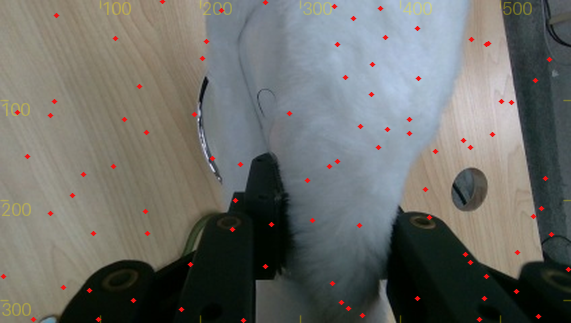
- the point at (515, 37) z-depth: 112.1 centimeters
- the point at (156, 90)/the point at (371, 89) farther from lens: the point at (156, 90)
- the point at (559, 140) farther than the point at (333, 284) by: 114.9 centimeters
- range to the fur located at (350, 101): 7.5 centimeters
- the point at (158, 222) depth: 24.4 centimeters
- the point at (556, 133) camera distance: 121.9 centimeters
